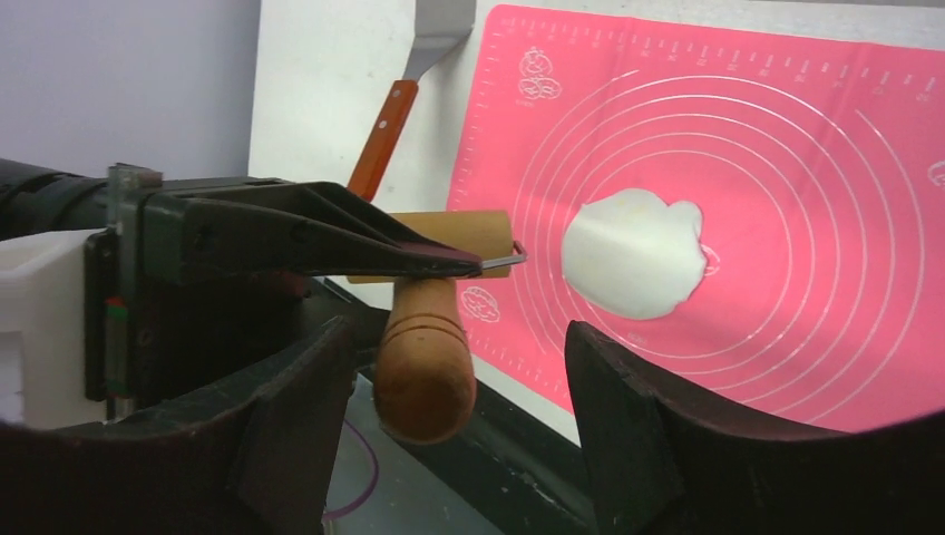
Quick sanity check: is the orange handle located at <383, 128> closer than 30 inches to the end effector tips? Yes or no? Yes
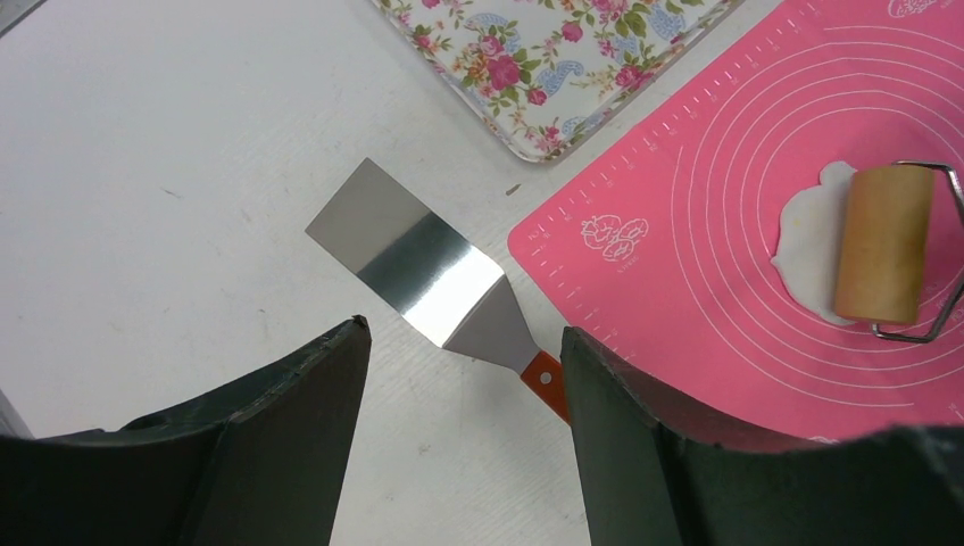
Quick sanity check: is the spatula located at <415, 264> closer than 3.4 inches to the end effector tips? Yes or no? No
